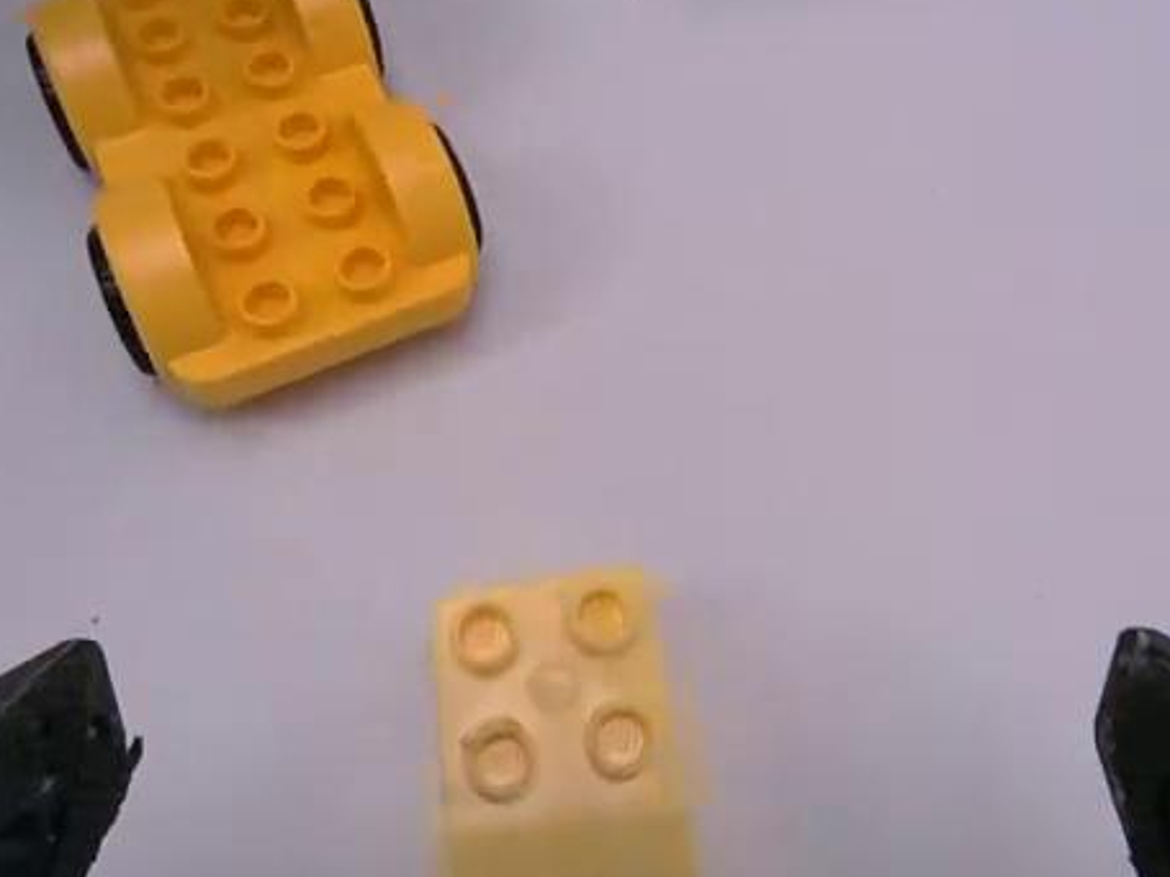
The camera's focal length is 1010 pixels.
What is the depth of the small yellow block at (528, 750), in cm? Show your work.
Physical span ~ 3.0 cm
Edges: (440, 753), (677, 747)
Apparent span = sqrt((677 - 440)**2 + (753 - 747)**2) = 237 px
Distance from the camera = focal length * physical span / apparent span = 1010 * 3.0 / 237 = 12.8 cm
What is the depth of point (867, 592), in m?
0.166
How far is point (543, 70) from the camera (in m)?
0.220
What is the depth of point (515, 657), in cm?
13.6
